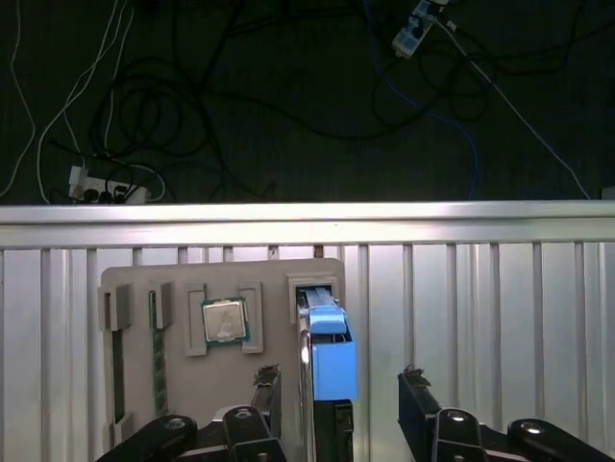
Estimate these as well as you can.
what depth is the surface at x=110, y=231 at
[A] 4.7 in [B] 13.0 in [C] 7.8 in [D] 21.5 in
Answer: B
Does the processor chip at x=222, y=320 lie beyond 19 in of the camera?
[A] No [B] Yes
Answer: A
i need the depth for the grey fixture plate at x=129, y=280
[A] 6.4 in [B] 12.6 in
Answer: B
